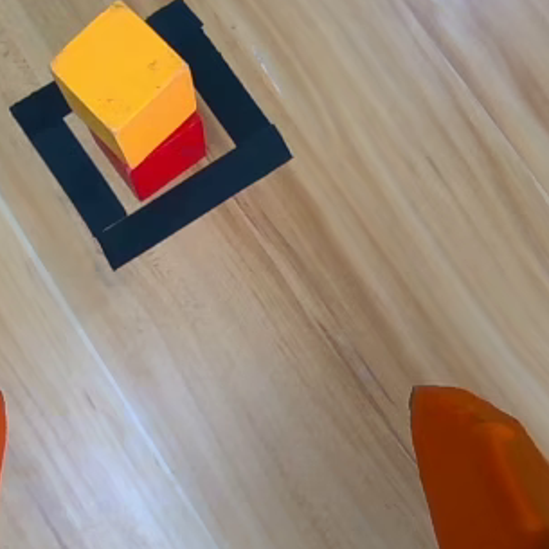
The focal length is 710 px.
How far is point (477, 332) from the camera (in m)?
0.32
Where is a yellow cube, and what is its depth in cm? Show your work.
Position in the image: (119, 74)
Edge pixels: (80, 33), (171, 132)
Span in the image = √((171 - 80)² + (132 - 33)²) = 134 px
Real span ≈ 5.2 cm
Distance = focal length · real span / span in the image = 710 · 5.2 / 134 = 27.6 cm
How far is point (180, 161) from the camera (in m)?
0.33
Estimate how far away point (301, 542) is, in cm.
32.1
